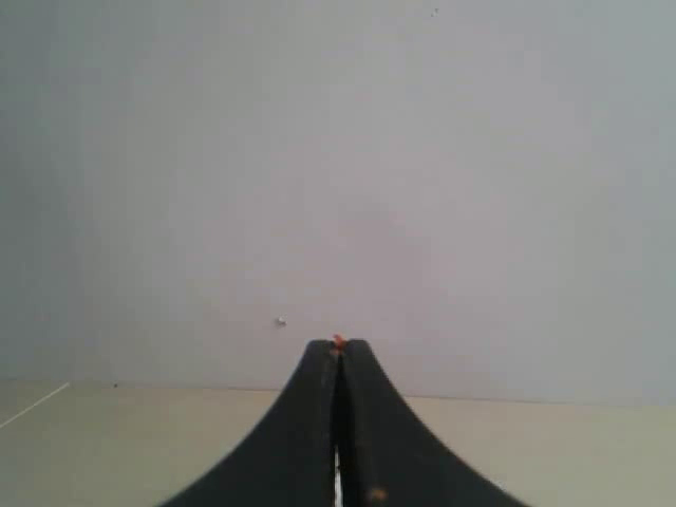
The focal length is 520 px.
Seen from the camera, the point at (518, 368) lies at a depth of 73 cm.
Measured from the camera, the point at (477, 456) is 64 cm away.
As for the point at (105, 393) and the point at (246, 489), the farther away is the point at (105, 393).
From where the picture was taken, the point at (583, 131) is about 63 cm away.
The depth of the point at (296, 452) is 7 cm.
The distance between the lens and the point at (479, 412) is 73 cm.
